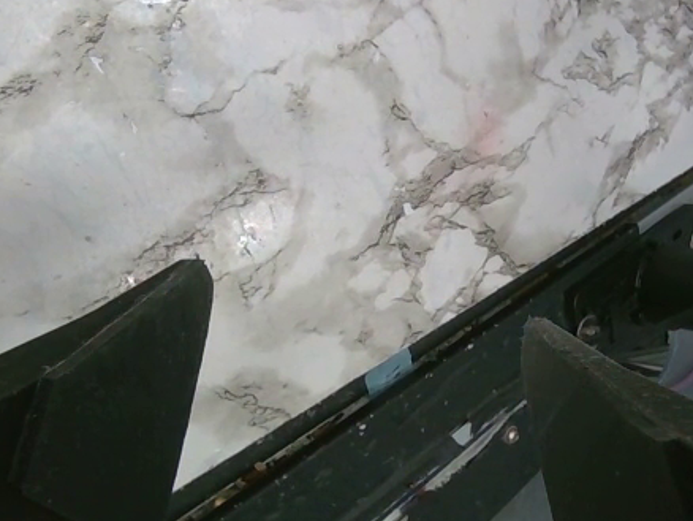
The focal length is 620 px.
<question>How far do you reckon the point at (356,159) is from the point at (448,138) in centimeters? Return JSON.</question>
<answer>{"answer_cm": 6.6}</answer>
<question>please estimate depth for the point at (361,189)
(in centimeters) Return JSON.</question>
<answer>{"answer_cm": 31.0}</answer>
<question>the camera and the point at (390,483) more than 80 centimetres apart? Return JSON.</question>
<answer>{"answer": false}</answer>
<question>What distance separates the point at (524,124) from the point at (206,117) in centimeters? Return JSON.</question>
<answer>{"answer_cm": 21.1}</answer>
<question>What's the distance from my viewpoint to the point at (524,124) in centimeters? Return JSON.</question>
<answer>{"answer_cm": 38.2}</answer>
<question>What's the difference between how far the point at (356,159) is and how far the point at (206,117) is from the camera in centimeters? Return JSON.</question>
<answer>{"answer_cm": 4.9}</answer>
<question>What is the distance between the camera and the point at (323,498) in centimeters? Return JSON.</question>
<answer>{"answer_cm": 32.0}</answer>
<question>Is the point at (448,138) less than 60 centimetres out from the lens? Return JSON.</question>
<answer>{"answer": true}</answer>
